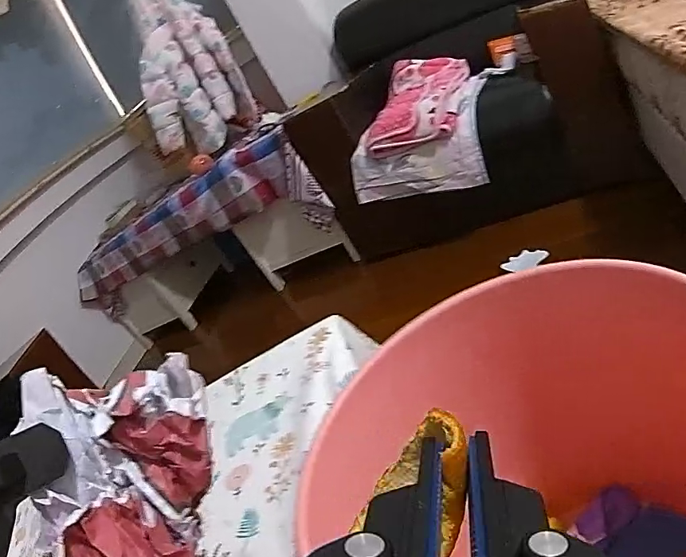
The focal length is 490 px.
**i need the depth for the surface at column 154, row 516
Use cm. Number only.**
13.9

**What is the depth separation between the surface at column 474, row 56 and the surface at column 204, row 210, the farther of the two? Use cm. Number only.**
22.5

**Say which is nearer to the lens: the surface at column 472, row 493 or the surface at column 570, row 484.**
surface at column 472, row 493

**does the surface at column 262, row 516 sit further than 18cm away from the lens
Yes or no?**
Yes

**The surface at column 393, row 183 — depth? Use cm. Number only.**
133.7

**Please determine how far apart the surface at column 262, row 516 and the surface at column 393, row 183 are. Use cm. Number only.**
114.9

